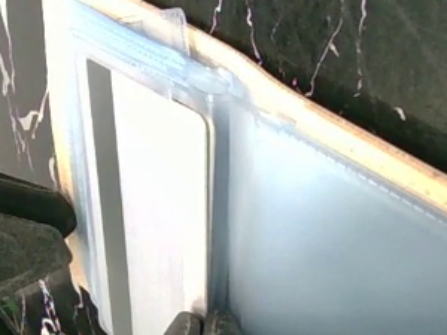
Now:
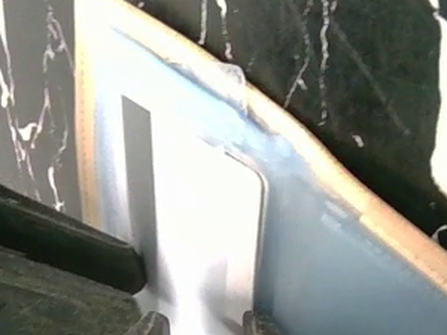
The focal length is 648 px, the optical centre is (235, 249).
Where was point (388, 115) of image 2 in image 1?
[438, 80]
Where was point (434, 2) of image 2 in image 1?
out of view
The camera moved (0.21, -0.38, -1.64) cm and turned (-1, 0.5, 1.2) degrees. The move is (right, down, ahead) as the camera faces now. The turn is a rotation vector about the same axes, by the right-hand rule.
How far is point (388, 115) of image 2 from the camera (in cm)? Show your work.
Same point in image 1: (438, 80)
Lens distortion: small
With the camera's turn undone = (438, 80) rotated by (1, -0.5, -1.2) degrees = (429, 64)
Parallax in y = 64 - 115 = -51 px
Pixels from centre = 64 - 249 = -185 px
Depth = (focal length · move down - pixels from centre · move ahead) / parallax = (648 · (-0.38) - (-185) · (-1.64)) / (-51) = (-246.24 - 303.4) / (-51) = -549.64 / (-51) = 10.8 cm
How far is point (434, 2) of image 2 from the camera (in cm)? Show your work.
Same point in image 1: out of view, so can't triangulate
Depth ≈ 9.5 cm
